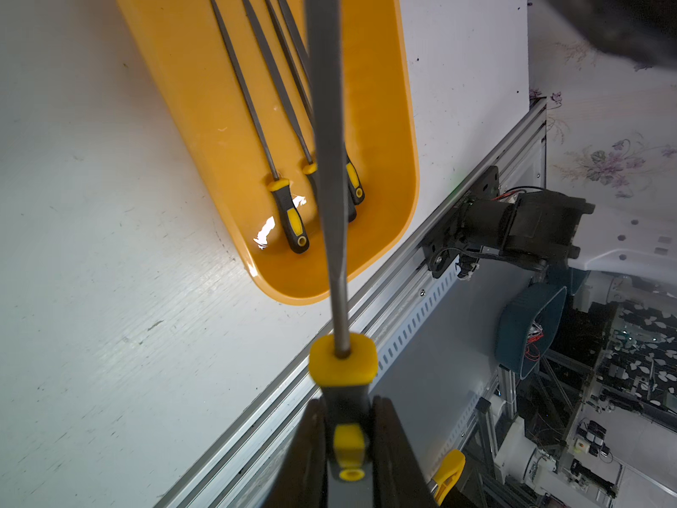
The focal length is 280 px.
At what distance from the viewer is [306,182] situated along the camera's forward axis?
0.251m

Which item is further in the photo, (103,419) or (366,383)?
(103,419)

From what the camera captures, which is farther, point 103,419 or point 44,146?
point 103,419

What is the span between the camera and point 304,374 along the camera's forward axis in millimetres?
305

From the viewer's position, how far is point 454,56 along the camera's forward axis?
335mm

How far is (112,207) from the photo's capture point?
7.06 inches

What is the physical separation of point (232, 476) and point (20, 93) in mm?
308

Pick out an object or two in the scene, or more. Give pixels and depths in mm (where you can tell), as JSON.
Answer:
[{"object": "shallow yellow plastic tray", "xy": [198, 87], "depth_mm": 188}, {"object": "black-and-yellow handle", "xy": [354, 184]}]

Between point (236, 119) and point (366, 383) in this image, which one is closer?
point (366, 383)

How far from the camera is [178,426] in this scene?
23.6cm

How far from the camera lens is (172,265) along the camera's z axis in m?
0.206

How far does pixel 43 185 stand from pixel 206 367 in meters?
0.152

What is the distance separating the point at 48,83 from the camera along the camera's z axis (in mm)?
152

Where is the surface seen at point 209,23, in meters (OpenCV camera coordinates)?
(-0.081, -0.137, 0.184)

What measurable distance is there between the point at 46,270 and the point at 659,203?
0.840 m

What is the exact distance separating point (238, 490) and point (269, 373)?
4.55 inches

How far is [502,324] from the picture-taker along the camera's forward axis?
60.6 cm

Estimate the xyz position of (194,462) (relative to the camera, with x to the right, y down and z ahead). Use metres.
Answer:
(-0.122, 0.167, 0.253)
